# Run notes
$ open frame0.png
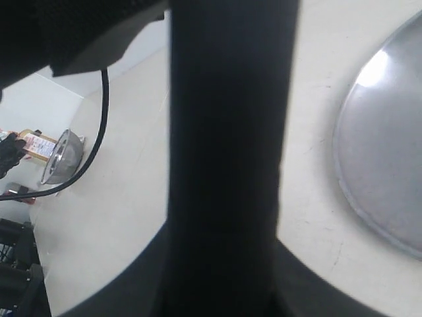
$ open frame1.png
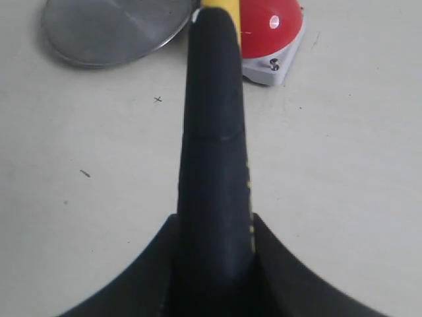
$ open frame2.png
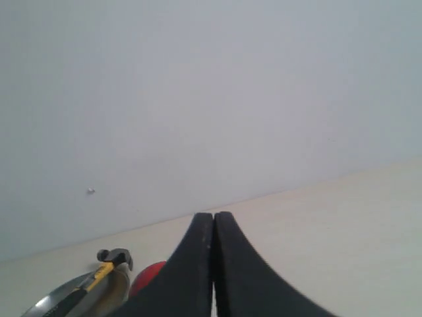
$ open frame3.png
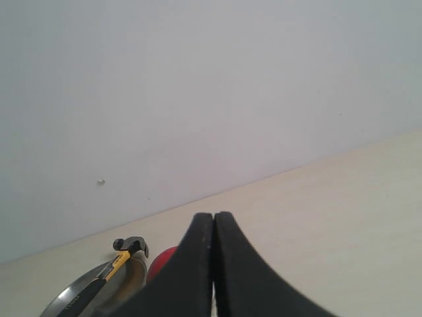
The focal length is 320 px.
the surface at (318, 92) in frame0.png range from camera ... 33 cm
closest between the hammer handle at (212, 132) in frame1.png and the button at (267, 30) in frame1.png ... the hammer handle
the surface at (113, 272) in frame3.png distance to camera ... 56 cm
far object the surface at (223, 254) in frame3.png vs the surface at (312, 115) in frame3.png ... the surface at (312, 115) in frame3.png
